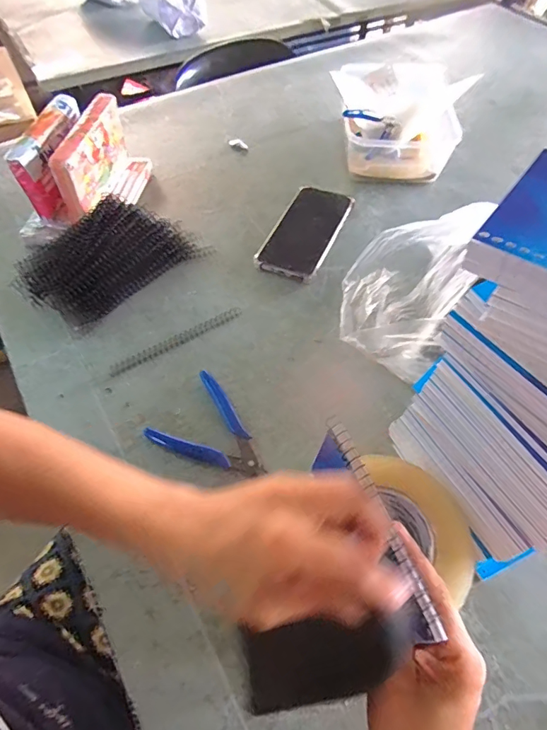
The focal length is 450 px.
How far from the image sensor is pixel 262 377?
0.46 meters

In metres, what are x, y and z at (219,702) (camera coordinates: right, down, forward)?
(-0.039, 0.242, 0.321)

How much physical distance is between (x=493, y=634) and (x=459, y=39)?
119.2 centimetres

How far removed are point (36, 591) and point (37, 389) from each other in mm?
228

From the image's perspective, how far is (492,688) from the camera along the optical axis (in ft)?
1.06

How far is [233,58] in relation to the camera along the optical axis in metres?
1.22

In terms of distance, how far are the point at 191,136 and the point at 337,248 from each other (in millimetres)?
381

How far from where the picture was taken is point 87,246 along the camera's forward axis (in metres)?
0.52

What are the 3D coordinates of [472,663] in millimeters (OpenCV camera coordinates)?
(103, 155, 232)

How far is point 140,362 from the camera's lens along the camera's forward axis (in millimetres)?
489

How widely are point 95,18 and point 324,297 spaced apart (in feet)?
5.23

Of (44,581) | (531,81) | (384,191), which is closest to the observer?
(44,581)

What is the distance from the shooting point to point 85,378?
0.48 m

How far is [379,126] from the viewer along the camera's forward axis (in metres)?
0.69

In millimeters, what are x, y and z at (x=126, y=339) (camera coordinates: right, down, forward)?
(-166, -29, 504)

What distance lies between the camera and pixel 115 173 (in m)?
0.66

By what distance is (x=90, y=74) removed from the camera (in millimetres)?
1241

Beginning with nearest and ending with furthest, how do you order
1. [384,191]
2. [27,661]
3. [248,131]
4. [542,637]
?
[542,637]
[27,661]
[384,191]
[248,131]

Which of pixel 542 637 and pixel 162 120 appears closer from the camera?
pixel 542 637

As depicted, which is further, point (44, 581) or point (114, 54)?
point (114, 54)

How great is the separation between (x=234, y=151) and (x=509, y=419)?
629 millimetres

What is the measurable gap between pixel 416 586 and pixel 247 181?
0.61 meters

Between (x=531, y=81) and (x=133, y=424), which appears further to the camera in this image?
(x=531, y=81)
